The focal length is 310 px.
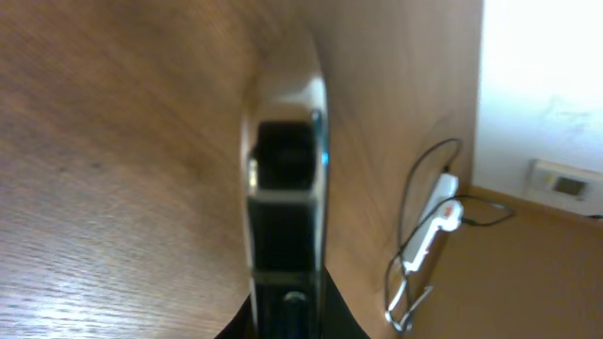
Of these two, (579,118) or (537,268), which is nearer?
(579,118)

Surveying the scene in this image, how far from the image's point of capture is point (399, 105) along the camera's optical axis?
1.223 feet

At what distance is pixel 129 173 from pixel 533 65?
68.2 cm

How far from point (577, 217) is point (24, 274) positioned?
43.98 inches

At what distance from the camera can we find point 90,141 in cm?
13.4

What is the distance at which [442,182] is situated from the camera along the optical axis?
624 mm

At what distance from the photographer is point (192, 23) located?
6.04 inches

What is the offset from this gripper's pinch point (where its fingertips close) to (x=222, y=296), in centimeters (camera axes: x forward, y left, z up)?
(13.3, 5.8, -6.1)

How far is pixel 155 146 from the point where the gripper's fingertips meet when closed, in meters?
0.11

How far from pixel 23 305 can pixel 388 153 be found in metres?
0.35

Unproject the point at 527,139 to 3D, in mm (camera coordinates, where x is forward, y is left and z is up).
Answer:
(717, -532, 71)

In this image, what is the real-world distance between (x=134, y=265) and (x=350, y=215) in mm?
236

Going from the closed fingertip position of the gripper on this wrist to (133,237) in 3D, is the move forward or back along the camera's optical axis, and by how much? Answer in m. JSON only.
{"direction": "forward", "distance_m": 0.066}

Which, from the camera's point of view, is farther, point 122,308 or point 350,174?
point 350,174

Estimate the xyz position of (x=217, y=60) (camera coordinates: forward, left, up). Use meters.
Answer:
(0.169, 0.047, 0.061)

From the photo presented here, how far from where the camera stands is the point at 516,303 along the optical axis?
2.596 ft

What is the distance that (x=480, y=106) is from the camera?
707 mm

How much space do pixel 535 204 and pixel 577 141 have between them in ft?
1.00

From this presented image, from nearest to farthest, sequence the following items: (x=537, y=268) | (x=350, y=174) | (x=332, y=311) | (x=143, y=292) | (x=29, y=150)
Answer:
(x=332, y=311)
(x=29, y=150)
(x=143, y=292)
(x=350, y=174)
(x=537, y=268)

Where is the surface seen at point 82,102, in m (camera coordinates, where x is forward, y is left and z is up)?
(0.127, 0.092, 0.029)

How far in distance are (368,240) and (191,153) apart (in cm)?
31.0

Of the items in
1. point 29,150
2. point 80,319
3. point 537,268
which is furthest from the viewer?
point 537,268

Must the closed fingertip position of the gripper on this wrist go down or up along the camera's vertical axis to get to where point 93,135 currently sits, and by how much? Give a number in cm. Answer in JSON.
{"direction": "up", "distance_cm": 4.9}

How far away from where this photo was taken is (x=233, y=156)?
19.7 cm

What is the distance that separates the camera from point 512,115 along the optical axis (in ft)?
2.23

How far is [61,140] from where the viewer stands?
4.95 inches

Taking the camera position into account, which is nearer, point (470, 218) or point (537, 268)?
point (537, 268)
